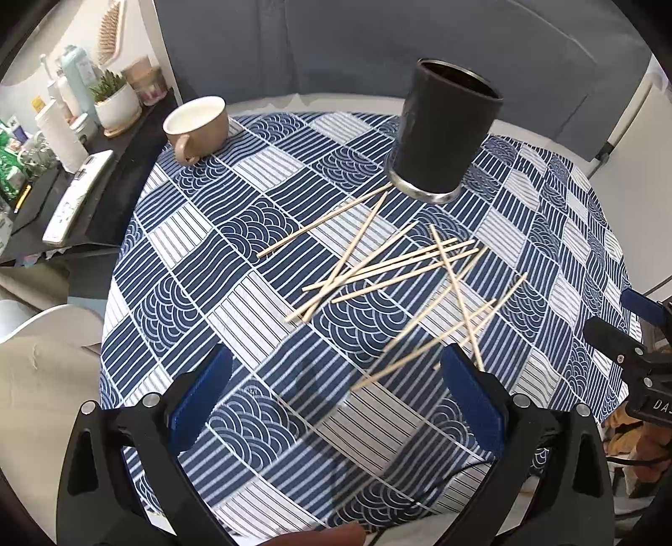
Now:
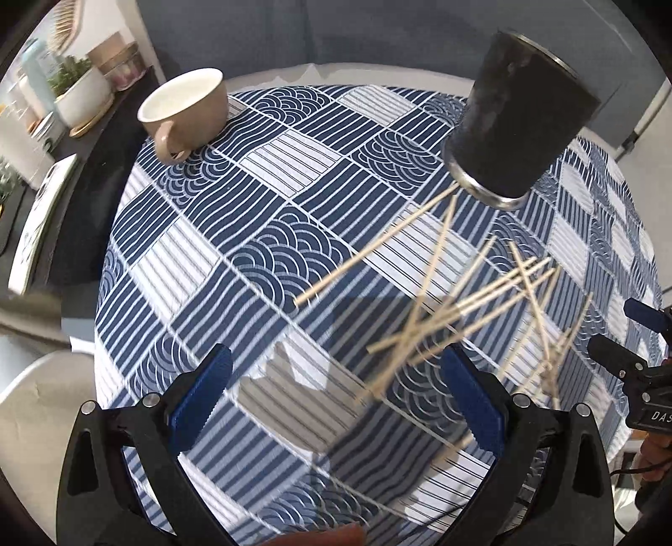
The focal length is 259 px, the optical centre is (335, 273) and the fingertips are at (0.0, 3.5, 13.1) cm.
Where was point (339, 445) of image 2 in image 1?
[275, 357]
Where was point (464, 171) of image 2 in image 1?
[396, 174]
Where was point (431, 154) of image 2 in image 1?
[374, 163]
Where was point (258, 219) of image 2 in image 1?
[241, 205]
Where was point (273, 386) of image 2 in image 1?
[235, 310]
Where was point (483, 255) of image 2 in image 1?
[403, 233]
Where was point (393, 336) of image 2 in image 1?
[321, 281]
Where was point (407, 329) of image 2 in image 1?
[331, 277]
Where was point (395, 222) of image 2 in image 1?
[335, 209]
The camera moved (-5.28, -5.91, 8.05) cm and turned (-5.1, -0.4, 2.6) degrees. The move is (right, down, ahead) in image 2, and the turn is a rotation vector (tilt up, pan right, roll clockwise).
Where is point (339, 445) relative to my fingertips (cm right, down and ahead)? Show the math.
In image 1: (275, 357)
Lens distortion: too large to triangulate
Estimated depth ≈ 15.1 cm
Right of the camera ≈ 0.3 cm
Down from the camera ≈ 11.9 cm
From the fingertips = (right, down, depth) - fingertips = (0.3, 11.9, 15.1) - (0.0, 3.5, 13.1) = (0.3, 8.4, 2.0) cm
Between the fingers? no
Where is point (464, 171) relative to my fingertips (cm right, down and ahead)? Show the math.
In image 1: (396, 174)
Lens distortion: too large to triangulate
Estimated depth ≈ 22.3 cm
Right of the camera ≈ 13.0 cm
Down from the camera ≈ -10.2 cm
From the fingertips = (right, down, depth) - fingertips = (13.0, -10.2, 22.3) - (0.0, 3.5, 13.1) = (13.0, -13.7, 9.2) cm
Between the fingers? no
